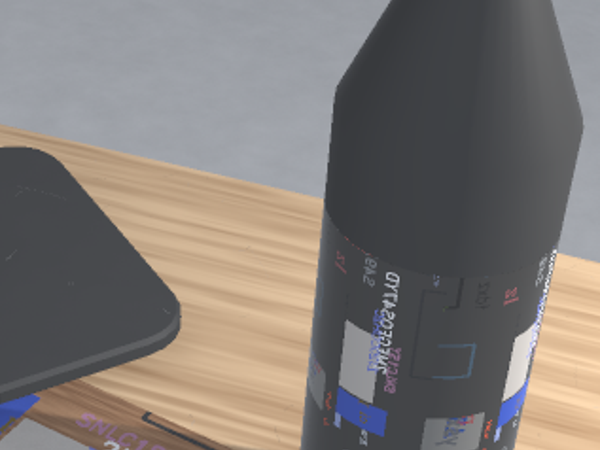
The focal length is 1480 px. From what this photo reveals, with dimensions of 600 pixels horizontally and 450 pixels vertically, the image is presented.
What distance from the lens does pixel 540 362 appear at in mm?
652

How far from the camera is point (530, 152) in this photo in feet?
1.39

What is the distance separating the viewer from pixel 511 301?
45.4cm

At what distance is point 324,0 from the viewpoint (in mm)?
2675

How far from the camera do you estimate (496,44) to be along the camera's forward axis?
0.41m

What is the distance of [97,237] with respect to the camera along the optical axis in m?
0.68

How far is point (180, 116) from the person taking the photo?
2316mm

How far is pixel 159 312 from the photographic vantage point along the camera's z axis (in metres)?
0.64

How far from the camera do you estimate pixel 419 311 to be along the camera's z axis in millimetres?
449
